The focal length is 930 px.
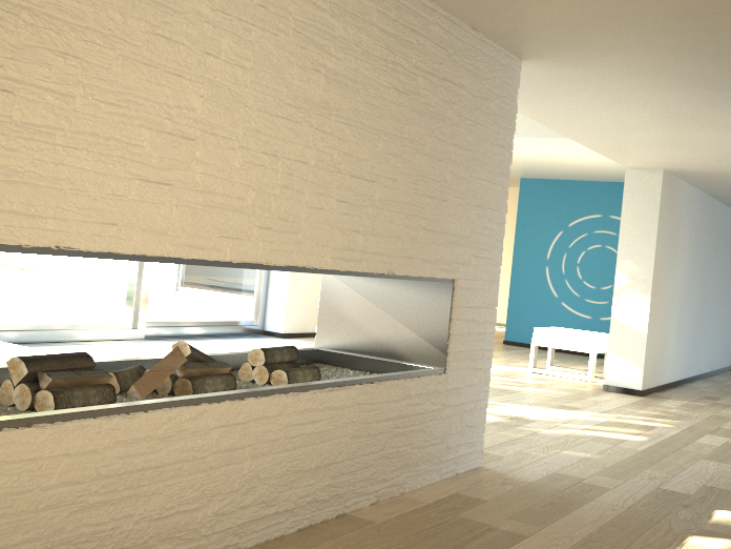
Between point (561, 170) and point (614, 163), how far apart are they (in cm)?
119

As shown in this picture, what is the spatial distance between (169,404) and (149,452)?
0.14 meters

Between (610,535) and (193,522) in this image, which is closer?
(193,522)

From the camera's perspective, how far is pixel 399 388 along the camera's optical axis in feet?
12.1

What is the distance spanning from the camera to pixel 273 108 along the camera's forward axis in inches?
110

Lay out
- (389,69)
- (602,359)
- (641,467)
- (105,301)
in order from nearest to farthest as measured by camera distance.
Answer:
(389,69) → (641,467) → (105,301) → (602,359)

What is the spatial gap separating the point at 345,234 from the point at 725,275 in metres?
8.98

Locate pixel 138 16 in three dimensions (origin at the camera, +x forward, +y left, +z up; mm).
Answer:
(2272, 563, 639)

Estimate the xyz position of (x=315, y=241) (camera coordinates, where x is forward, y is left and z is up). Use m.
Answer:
(3.07, 0.17, 0.11)

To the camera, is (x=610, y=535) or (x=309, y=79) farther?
(x=610, y=535)

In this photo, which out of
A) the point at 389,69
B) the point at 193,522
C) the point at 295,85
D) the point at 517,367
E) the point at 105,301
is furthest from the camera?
the point at 517,367

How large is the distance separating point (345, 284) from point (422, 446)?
33.8 inches

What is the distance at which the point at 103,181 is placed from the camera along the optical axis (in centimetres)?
223

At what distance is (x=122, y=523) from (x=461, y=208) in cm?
215

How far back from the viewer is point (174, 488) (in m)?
2.58

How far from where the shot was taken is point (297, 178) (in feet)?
9.65

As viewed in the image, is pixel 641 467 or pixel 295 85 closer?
pixel 295 85

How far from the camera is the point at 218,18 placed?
2541 mm

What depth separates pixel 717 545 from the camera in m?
3.56

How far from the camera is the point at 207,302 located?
365 inches

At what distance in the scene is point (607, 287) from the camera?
1170 centimetres

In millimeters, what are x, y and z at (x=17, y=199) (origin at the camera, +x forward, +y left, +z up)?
(2011, 764, 165)

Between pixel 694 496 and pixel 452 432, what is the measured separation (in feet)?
3.87
